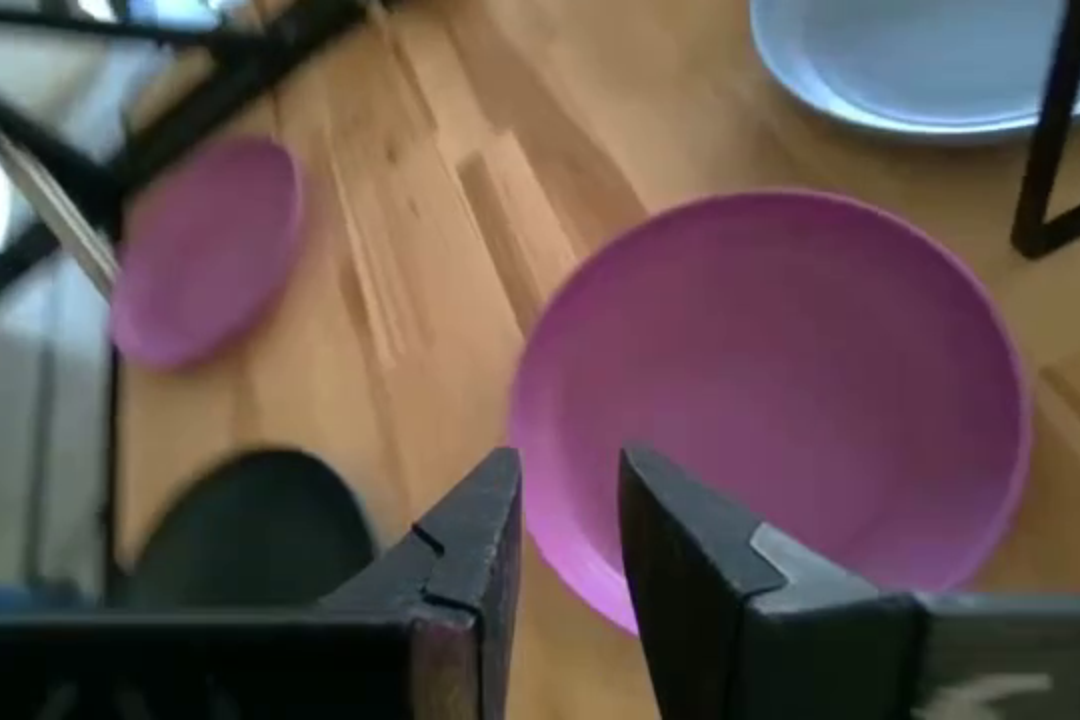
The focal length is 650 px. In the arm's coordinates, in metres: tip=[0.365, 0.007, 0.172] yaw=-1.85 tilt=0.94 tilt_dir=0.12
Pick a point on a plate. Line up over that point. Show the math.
Plate: at (923, 71)
Going straight down, the gripper lands at: (753, 599)
Error right in the picture ≈ 0.114 m
Error up in the picture ≈ 0.221 m
Picture right, in the arm's axes = (cos(yaw), sin(yaw)) = (cos(-1.85), sin(-1.85)) = (-0.276, -0.961)
Picture up, in the arm's axes = (-sin(yaw), cos(yaw)) = (0.961, -0.276)
Move = error right * picture right + error up * picture up = 0.114 * (-0.276, -0.961) + 0.221 * (0.961, -0.276) = (0.181, -0.171) m
Goal = tip + move = (0.365, 0.007) + (0.181, -0.171) = (0.546, -0.164) m
Distance to move = sqrt(0.181^2 + (-0.171)^2) = 0.249 m
Already lined up (within 0.02 m)? 0.249 >= 0.02, so no
